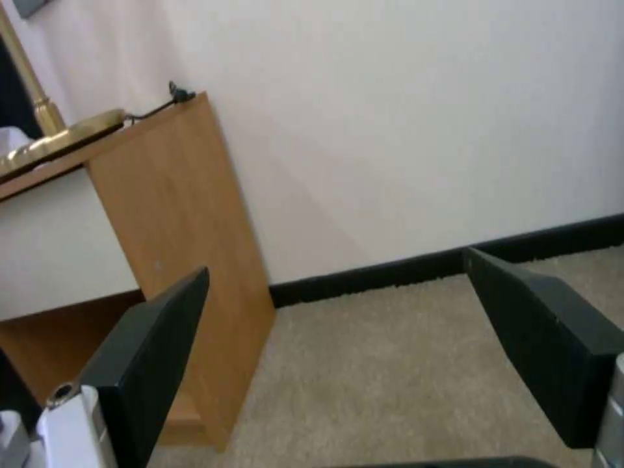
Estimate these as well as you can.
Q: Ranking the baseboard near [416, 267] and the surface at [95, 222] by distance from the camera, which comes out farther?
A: the baseboard near [416, 267]
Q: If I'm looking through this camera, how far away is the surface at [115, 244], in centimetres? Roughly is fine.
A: approx. 45 centimetres
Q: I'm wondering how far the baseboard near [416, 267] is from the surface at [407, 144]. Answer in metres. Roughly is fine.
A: approx. 0.21 metres
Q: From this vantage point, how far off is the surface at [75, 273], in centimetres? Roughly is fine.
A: approx. 48 centimetres
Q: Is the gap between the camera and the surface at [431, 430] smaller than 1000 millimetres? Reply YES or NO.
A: YES
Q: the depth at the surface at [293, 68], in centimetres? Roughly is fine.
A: approx. 63 centimetres
